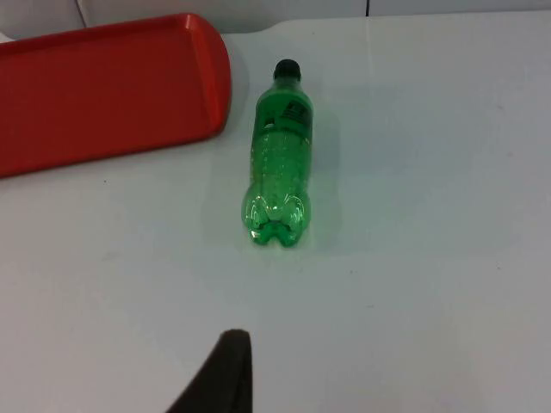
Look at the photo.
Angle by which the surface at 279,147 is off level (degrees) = 8
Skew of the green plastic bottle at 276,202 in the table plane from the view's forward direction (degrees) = 9
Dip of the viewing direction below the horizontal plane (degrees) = 49
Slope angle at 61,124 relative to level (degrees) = 0
